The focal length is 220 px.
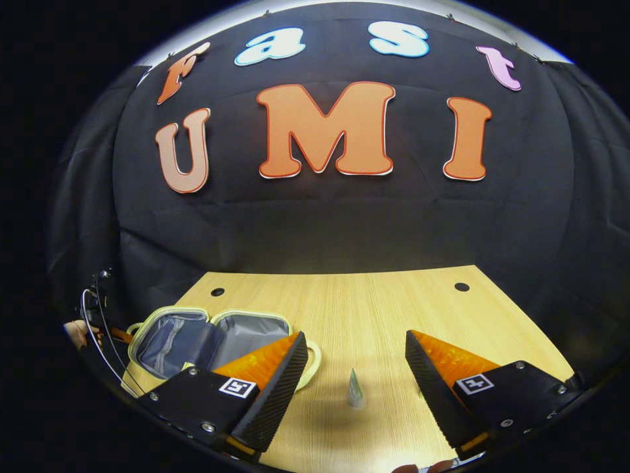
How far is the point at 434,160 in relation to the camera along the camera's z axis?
0.49 metres

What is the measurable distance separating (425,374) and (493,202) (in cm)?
71.5

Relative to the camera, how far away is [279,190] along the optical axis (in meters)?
0.60

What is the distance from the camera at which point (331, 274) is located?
29.05 inches

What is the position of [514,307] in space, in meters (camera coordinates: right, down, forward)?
(0.593, 0.246, 0.394)

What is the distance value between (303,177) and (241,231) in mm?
295

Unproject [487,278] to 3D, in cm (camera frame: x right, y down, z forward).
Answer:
(61.6, 17.1, 56.8)

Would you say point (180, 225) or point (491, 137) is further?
point (180, 225)

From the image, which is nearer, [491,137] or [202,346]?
[202,346]

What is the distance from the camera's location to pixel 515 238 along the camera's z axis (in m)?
0.55

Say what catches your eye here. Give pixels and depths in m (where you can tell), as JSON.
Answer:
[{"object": "small tube", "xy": [355, 389]}, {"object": "open lime suitcase", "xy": [211, 335], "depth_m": 0.404}]

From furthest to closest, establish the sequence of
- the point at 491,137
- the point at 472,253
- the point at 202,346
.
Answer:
1. the point at 472,253
2. the point at 491,137
3. the point at 202,346

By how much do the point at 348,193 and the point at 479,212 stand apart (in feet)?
1.47

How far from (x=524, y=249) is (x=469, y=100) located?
69.8 centimetres

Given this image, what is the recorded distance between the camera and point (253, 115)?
1.592ft

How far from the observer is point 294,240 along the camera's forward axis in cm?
68.1

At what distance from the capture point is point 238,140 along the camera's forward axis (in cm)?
52.7

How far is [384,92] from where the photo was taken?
412 millimetres
